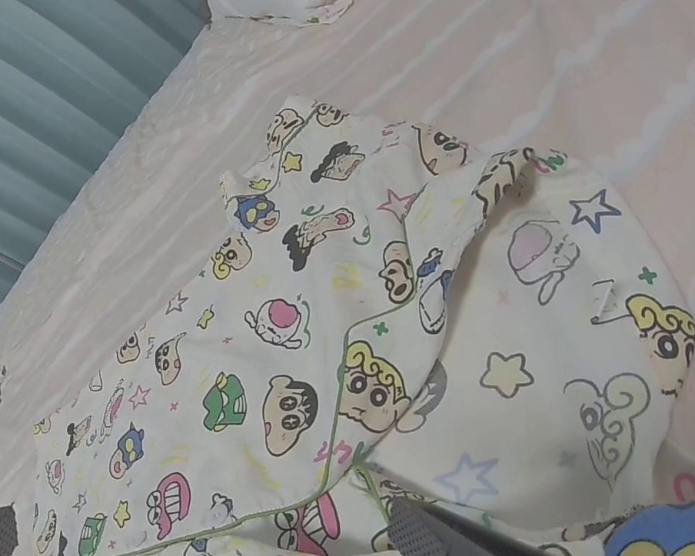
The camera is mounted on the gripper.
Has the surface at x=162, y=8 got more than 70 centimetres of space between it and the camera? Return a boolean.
true

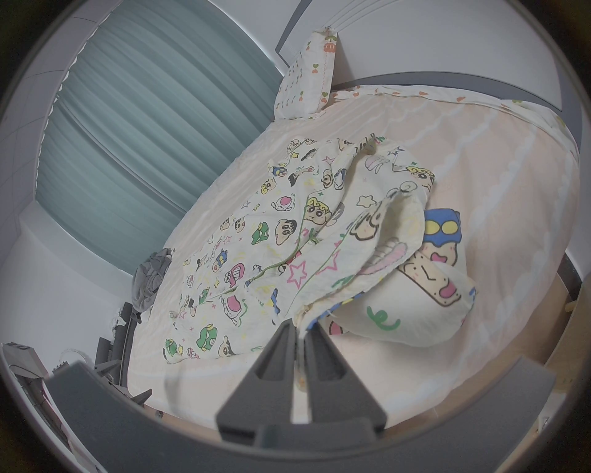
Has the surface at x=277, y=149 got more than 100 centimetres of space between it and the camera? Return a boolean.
false

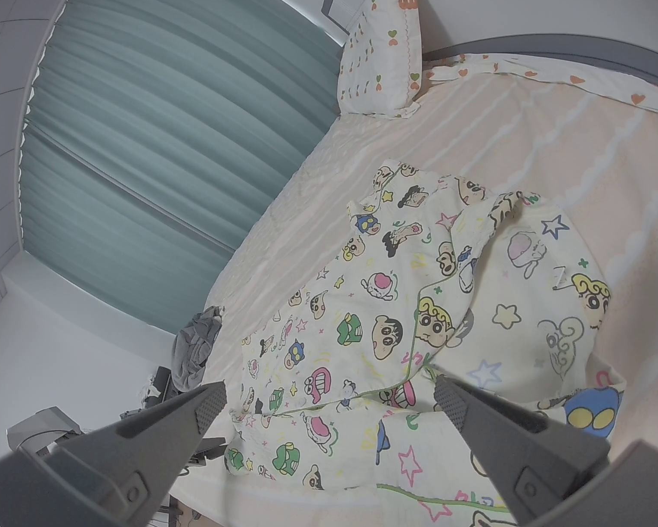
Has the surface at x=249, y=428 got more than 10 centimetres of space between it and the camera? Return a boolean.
true

